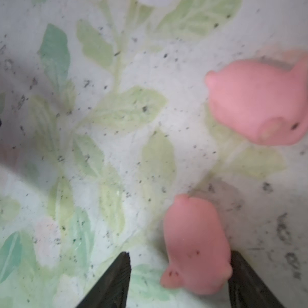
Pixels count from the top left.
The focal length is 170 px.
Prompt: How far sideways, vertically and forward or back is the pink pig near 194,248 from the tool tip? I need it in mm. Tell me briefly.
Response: Looks like 8 mm right, 17 mm up and 6 mm back.

